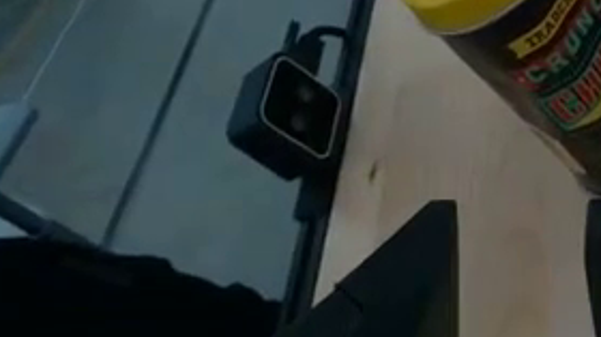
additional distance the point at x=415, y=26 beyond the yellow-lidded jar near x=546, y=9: 20.8 centimetres.
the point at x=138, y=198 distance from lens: 254.4 centimetres.
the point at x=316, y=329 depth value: 6.7 centimetres.
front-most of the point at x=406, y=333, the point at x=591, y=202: The point at x=406, y=333.
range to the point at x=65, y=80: 384.0 centimetres.
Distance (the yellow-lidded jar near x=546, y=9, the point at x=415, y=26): 21.1 centimetres.
